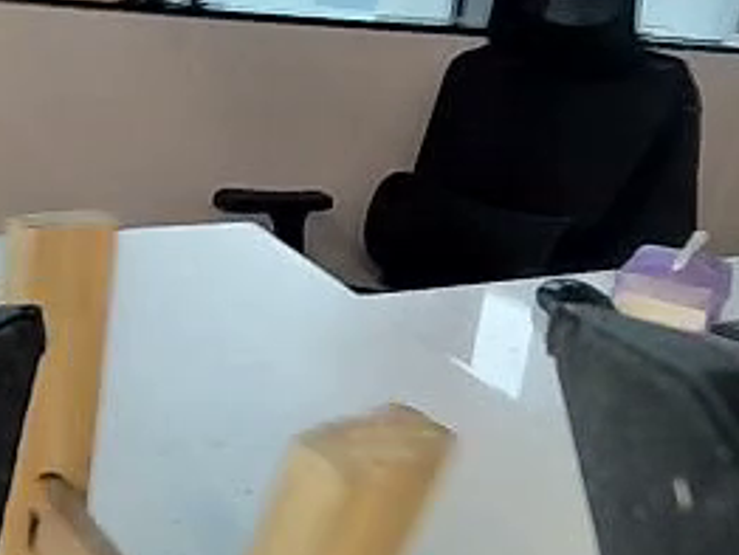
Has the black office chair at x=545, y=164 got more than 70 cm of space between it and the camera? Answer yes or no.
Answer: Yes
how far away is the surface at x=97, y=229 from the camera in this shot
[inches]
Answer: 9.1 in
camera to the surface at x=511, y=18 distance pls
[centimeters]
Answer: 166.7 cm
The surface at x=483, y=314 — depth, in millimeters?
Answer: 884 mm
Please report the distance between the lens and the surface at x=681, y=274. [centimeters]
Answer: 89.1 cm
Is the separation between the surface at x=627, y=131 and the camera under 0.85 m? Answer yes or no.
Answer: No
